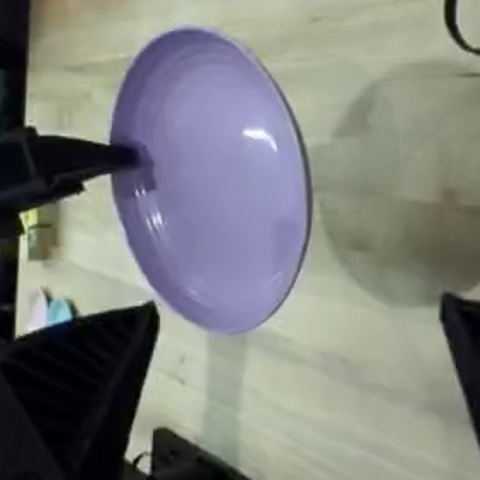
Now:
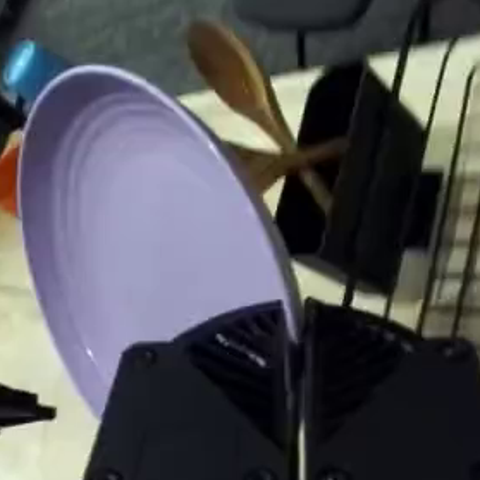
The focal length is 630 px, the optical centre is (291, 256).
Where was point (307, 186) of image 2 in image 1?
out of view
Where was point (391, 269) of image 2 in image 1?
out of view
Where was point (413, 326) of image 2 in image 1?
out of view
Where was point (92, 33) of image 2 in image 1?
out of view
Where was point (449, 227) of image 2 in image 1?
out of view
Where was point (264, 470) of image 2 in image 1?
on the gripper
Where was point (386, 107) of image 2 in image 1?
out of view
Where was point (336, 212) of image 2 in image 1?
out of view
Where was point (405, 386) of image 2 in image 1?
on the gripper
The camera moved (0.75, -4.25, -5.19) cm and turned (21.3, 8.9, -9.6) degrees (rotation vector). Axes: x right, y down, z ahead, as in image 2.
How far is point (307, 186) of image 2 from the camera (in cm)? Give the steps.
Same point in image 1: out of view, so can't triangulate
Estimated depth ~ 47.6 cm
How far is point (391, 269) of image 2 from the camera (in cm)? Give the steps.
Same point in image 1: out of view, so can't triangulate
Estimated depth ~ 48.8 cm
